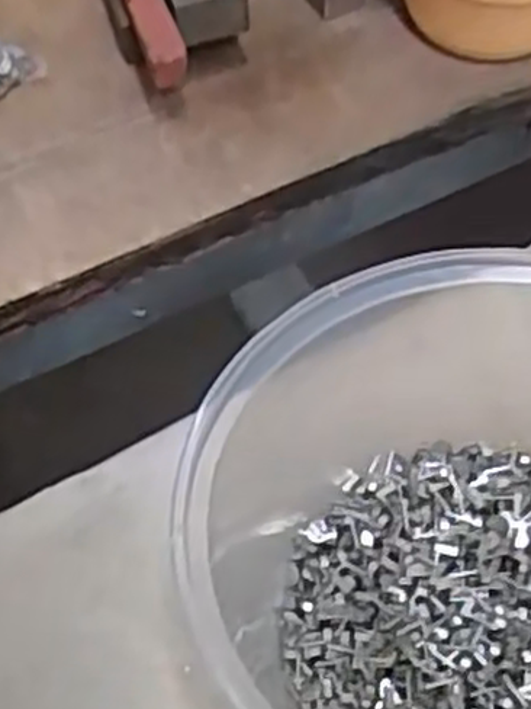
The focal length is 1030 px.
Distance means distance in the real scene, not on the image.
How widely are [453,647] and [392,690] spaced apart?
0.02m

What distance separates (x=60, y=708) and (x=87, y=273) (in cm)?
12.9

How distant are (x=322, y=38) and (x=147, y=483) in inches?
6.72

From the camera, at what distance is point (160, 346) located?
0.44 metres

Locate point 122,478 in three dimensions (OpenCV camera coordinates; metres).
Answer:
(-0.043, 0.038, 0.306)

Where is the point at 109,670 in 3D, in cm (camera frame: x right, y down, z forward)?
(-4.1, 8.3, 26.4)

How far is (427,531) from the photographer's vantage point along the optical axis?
0.27m

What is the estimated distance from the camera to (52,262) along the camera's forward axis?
0.32m

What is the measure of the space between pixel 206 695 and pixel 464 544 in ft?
0.25

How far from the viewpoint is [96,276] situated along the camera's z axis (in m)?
0.32

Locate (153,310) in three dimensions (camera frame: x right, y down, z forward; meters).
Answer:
(-0.041, -0.015, 0.376)

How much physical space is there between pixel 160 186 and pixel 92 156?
0.091ft

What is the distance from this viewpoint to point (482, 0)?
0.34 meters

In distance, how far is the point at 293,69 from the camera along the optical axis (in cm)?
36.2

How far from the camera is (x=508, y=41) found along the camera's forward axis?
13.85 inches

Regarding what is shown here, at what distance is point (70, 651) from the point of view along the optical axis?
268 millimetres

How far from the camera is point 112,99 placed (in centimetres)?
35.9

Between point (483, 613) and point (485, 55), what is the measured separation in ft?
0.65
